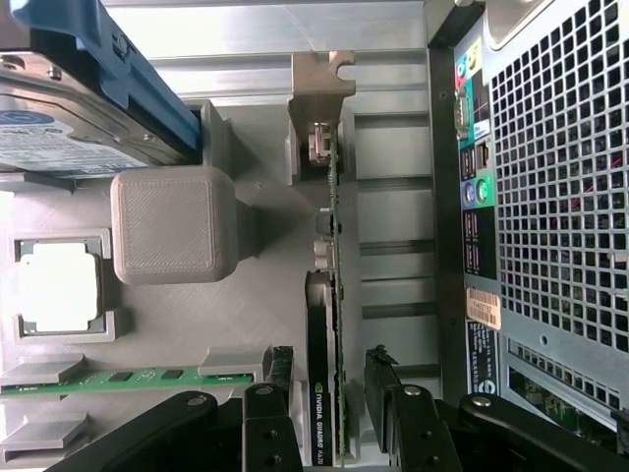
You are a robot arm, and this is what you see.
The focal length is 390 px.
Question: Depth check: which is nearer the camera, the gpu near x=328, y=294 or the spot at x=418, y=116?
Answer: the gpu near x=328, y=294

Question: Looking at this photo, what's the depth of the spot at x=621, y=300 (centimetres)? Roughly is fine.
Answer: 12 centimetres

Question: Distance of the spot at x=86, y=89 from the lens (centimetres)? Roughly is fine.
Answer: 10 centimetres

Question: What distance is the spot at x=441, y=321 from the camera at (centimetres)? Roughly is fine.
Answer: 23 centimetres

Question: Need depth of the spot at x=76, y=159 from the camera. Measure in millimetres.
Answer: 175 millimetres

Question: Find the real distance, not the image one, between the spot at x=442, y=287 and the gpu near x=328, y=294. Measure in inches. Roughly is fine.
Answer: 4 inches

